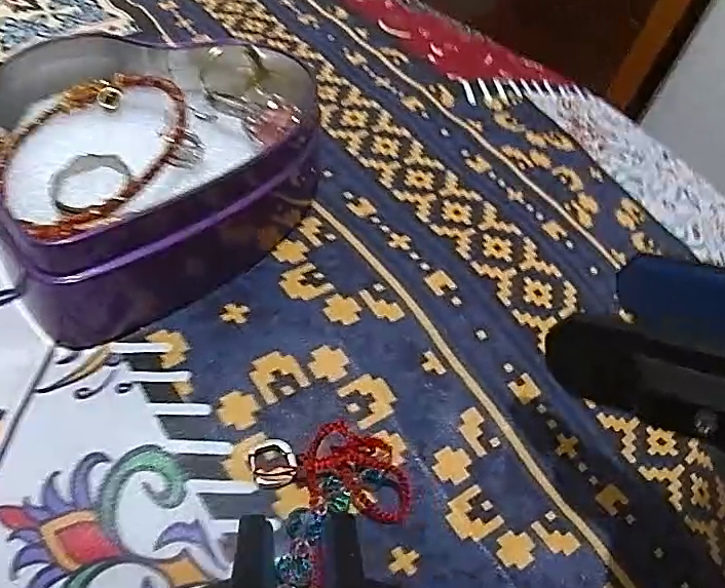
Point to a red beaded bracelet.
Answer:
(352, 481)

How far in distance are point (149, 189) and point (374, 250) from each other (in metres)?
0.063

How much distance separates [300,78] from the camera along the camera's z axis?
0.174 m

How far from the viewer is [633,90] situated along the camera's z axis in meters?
1.093

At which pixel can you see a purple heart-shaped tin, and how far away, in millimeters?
(178, 230), 136 millimeters

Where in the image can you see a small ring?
[272,463]

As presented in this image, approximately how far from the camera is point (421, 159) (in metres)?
0.207

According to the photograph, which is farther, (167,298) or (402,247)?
(402,247)

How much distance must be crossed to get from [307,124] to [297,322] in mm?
52

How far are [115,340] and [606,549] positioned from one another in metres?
0.128

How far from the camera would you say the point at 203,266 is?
150 millimetres

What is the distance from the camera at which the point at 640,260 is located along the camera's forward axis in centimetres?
14.5

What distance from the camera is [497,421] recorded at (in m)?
0.150

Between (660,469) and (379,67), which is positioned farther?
(379,67)

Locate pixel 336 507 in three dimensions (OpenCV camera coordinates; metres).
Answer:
(-0.005, 0.045, 0.129)

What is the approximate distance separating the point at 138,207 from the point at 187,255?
17 mm

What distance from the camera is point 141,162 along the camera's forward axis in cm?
15.2

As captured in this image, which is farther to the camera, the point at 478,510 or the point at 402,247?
the point at 402,247

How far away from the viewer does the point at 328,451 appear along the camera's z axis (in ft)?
0.449

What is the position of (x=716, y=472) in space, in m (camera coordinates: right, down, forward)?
(0.100, 0.046, 0.152)
